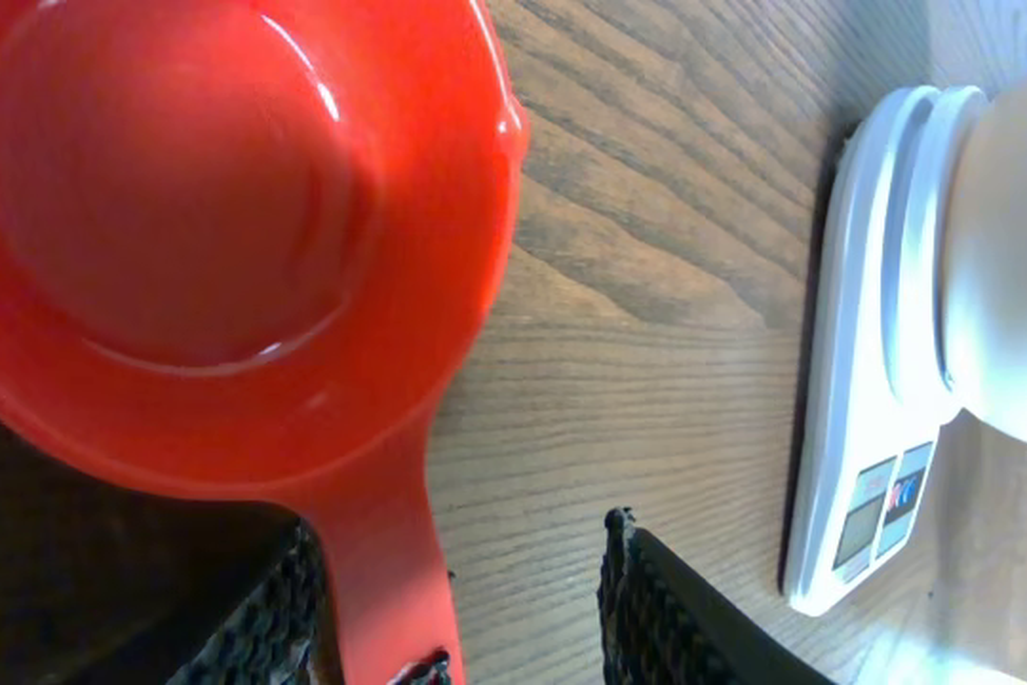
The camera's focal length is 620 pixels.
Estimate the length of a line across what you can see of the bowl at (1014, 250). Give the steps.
Physical size ≈ 12.7 cm
Opposite edges: (1006, 90), (1006, 434)
Apparent size = 434 - 90 = 344 px
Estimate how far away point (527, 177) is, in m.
0.128
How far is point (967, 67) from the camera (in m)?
0.407
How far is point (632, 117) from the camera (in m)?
0.153
